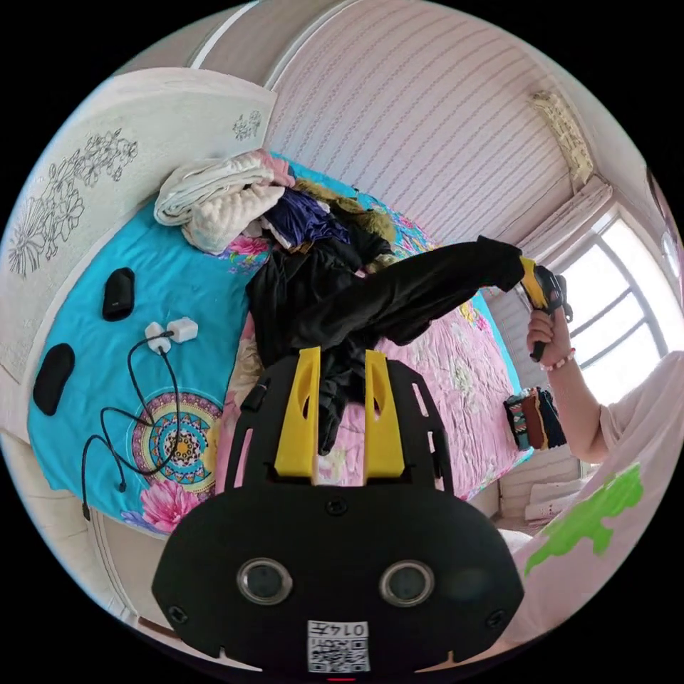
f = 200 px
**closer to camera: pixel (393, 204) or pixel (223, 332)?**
Pixel (223, 332) is closest.

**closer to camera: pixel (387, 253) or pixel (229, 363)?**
Pixel (229, 363) is closest.

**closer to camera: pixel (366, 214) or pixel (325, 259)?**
Pixel (325, 259) is closest.

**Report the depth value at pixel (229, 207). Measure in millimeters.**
The camera is 457 mm from pixel (229, 207).

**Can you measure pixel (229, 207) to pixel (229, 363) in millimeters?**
~468 mm

